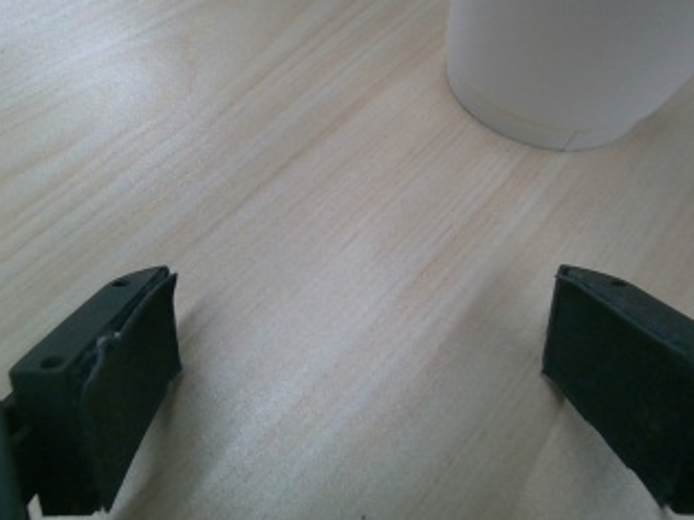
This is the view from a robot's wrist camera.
Input: Estimate depth: the point at x=144, y=247. [cm] Format: JSON
Output: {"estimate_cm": 11.3}
Input: Estimate depth: the point at x=494, y=364. [cm] Format: JSON
Output: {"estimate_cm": 10.4}
Input: Estimate depth: the point at x=217, y=122. [cm] Format: JSON
Output: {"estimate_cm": 13.5}
Input: Estimate depth: the point at x=131, y=36. [cm] Format: JSON
Output: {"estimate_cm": 15.1}
Input: Estimate depth: the point at x=485, y=461. [cm] Format: JSON
Output: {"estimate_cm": 9.3}
Input: Estimate depth: the point at x=9, y=137. [cm] Format: JSON
Output: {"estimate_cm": 12.8}
